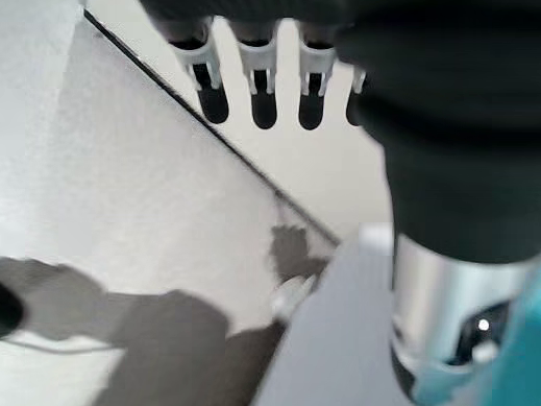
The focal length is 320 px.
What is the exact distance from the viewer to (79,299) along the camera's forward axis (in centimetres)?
51.6

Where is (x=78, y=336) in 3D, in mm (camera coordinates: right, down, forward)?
(-297, 208, 502)

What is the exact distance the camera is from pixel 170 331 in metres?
0.558

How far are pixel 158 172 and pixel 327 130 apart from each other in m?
0.324

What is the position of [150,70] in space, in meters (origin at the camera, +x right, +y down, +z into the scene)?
(-0.225, -0.248, 0.652)

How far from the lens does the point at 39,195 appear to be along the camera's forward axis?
531 millimetres

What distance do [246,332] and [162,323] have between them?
0.518ft

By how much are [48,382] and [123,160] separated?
0.366 metres

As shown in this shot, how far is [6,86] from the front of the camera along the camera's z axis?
1.793ft

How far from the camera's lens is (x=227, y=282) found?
61.9 centimetres

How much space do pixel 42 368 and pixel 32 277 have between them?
135 mm

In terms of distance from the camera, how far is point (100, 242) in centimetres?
55.0

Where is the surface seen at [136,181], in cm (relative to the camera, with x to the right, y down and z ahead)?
(-24.0, -3.7, 59.9)

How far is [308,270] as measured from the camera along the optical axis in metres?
0.695

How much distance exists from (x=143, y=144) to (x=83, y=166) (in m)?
0.105

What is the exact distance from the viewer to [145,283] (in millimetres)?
562

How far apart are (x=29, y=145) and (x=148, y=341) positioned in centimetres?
36.7

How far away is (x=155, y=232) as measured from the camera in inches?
23.26
